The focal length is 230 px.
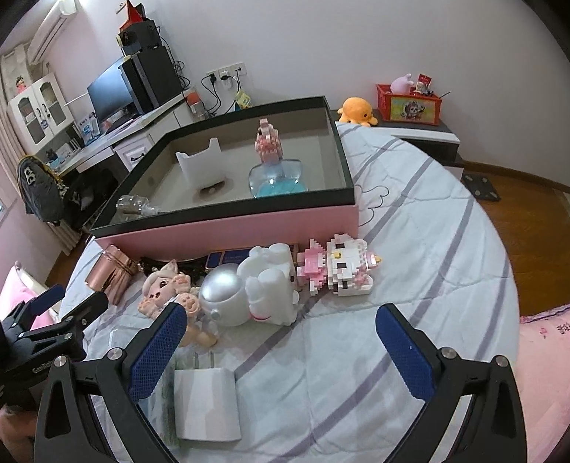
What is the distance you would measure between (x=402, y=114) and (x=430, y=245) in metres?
1.096

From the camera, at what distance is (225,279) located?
144 mm

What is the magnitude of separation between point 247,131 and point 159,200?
17.3 cm

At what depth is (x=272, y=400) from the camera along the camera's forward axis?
4.44 inches

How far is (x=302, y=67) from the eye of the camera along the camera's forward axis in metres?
1.032

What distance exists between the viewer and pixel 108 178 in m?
1.411

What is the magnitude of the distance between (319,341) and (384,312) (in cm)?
5.6

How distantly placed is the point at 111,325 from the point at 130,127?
3.583 feet

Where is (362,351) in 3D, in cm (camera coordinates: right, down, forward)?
(4.9, 7.5, 12.3)

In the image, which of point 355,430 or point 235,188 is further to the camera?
point 235,188

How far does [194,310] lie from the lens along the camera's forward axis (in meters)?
0.131

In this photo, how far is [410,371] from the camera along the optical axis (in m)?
0.067

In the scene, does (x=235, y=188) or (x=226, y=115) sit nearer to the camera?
(x=235, y=188)

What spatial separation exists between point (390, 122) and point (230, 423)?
4.057 feet

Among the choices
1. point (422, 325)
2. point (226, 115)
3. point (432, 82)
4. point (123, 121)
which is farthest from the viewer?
point (123, 121)

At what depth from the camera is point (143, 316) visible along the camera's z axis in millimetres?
171

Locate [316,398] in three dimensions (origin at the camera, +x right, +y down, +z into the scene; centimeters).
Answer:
(2.0, 10.0, 10.9)

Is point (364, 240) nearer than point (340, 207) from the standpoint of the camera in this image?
No

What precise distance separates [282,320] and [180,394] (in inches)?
3.34

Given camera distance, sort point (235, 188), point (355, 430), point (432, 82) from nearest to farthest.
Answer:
1. point (355, 430)
2. point (235, 188)
3. point (432, 82)

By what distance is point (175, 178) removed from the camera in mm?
321

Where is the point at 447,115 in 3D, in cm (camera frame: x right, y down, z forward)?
(101.3, -73.4, 102.0)

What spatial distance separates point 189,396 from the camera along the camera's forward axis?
0.343 feet
